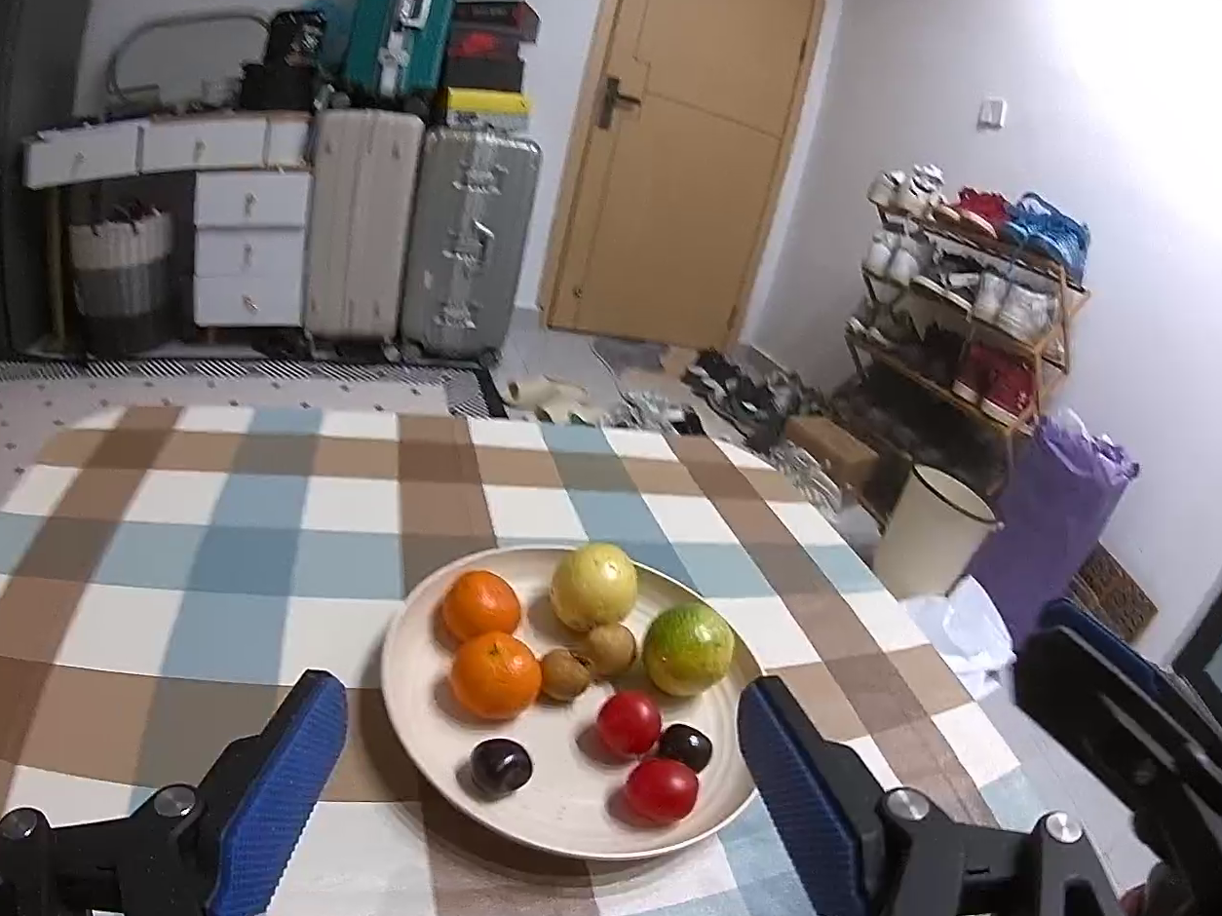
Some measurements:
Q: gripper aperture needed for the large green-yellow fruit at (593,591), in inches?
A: 2.1 in
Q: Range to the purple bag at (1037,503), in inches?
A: 44.5 in
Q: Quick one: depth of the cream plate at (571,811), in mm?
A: 271 mm
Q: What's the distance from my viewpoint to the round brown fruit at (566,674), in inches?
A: 12.5 in
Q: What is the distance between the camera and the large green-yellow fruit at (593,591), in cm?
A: 35.2 cm
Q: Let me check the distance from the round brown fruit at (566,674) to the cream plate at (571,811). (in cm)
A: 7.6 cm
